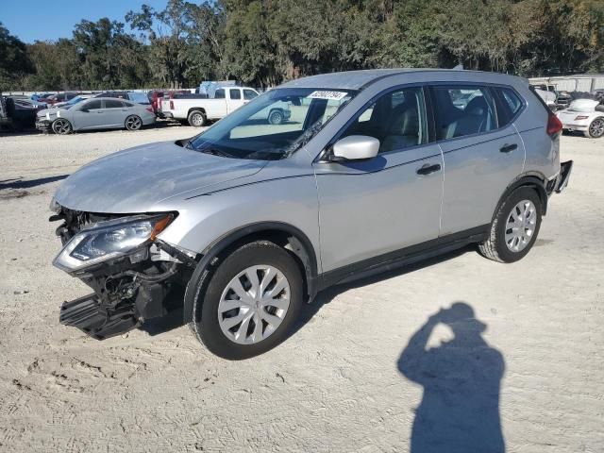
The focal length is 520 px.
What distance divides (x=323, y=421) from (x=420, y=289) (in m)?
2.04

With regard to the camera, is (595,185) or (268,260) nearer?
(268,260)

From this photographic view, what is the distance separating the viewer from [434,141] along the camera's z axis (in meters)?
4.32

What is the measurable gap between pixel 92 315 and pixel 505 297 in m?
3.37

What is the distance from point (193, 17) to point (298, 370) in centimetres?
5676

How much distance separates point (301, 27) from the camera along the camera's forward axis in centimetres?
4200

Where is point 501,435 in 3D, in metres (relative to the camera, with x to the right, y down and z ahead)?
(1.09, 1.14, 2.83)

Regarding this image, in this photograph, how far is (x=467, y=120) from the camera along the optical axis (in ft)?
15.2

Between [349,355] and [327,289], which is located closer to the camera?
[349,355]

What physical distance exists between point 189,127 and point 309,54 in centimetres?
2192

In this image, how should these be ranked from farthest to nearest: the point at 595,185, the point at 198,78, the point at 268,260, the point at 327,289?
1. the point at 198,78
2. the point at 595,185
3. the point at 327,289
4. the point at 268,260

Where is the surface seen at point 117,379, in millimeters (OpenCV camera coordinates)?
(-1206, 1003, 3383)

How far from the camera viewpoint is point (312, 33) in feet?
138

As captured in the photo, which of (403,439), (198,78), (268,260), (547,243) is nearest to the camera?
(403,439)

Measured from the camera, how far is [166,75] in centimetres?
5859

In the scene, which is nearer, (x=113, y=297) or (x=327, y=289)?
(x=113, y=297)

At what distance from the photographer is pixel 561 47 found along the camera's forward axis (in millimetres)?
46938

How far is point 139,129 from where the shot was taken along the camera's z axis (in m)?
23.0

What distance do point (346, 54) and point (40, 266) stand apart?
138 ft

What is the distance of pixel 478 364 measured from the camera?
3510 millimetres

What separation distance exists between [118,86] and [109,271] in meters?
67.5

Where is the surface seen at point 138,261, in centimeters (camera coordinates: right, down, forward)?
(-98, 21, 311)

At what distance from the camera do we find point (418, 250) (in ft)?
14.4
